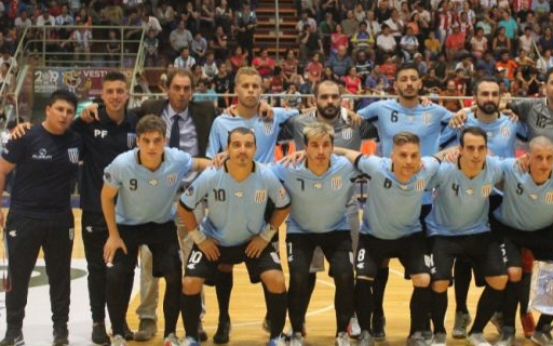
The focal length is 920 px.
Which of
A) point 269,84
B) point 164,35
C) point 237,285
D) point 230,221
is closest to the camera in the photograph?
point 230,221

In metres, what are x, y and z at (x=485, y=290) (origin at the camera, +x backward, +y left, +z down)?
(-6.81, -1.57, 0.88)

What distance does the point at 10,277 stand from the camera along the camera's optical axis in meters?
6.89

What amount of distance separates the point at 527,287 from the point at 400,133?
1750 mm

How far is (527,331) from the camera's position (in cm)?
719

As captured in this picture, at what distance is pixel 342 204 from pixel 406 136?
71 centimetres

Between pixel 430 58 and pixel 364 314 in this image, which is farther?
pixel 430 58

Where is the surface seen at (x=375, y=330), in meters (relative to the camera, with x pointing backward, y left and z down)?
(-7.08, -0.76, 1.22)

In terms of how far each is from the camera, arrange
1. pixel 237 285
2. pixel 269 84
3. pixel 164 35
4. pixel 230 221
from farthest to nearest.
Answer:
pixel 164 35 > pixel 269 84 > pixel 237 285 > pixel 230 221

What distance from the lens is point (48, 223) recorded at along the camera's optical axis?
22.6 ft

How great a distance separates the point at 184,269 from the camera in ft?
23.8

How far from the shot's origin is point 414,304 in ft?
21.9

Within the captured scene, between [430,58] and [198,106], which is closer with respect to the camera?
[198,106]

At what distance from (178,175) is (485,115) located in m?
2.45

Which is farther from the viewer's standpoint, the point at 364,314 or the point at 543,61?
the point at 543,61

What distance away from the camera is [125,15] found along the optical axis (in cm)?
2268

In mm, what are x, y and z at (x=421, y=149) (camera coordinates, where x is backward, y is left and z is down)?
(-7308, -1167, -186)

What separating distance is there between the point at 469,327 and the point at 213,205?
2448 millimetres

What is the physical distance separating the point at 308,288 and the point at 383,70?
43.2 ft

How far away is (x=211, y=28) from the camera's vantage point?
73.1ft

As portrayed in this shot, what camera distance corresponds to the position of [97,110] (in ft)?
23.2

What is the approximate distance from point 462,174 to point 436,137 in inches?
28.5

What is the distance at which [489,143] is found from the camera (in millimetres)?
7195
